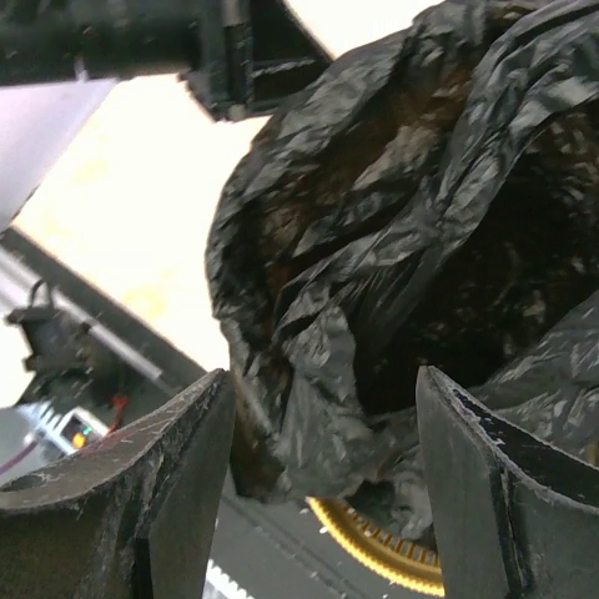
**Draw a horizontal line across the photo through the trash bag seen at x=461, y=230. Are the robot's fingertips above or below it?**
below

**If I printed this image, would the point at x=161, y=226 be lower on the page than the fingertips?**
no

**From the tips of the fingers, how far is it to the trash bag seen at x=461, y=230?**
about 5.9 cm

